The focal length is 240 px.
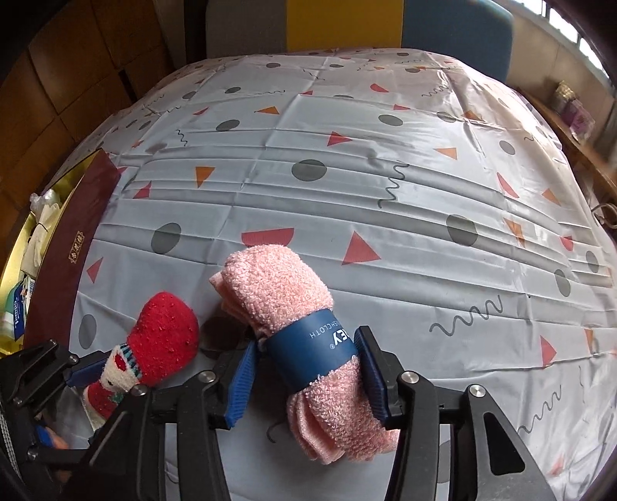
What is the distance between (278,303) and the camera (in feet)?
0.340

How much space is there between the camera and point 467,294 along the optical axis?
0.137 meters

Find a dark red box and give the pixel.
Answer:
(73, 247)

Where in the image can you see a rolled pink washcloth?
[285,301]

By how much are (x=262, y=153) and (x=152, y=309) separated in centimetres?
17.1

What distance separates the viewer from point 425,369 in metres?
0.119

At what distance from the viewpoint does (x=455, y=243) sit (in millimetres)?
154

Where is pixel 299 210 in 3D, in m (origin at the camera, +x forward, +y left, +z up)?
(0.173, 0.006, 0.044)

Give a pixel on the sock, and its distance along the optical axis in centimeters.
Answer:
[162, 339], 11.0 centimeters

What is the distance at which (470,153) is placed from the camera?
0.662ft

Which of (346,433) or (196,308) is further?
(196,308)

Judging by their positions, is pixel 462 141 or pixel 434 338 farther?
pixel 462 141

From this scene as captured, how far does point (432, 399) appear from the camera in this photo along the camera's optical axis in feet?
0.202

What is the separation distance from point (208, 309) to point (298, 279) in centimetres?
7.0

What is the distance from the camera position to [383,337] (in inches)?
5.14

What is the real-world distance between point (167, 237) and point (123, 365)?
0.111 m

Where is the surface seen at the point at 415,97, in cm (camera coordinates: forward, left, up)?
(26.4, -16.6, 26.2)

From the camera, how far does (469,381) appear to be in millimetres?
111

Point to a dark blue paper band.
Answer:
[312,351]

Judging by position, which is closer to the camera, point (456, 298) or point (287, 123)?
point (456, 298)

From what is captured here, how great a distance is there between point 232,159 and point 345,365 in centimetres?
20.7
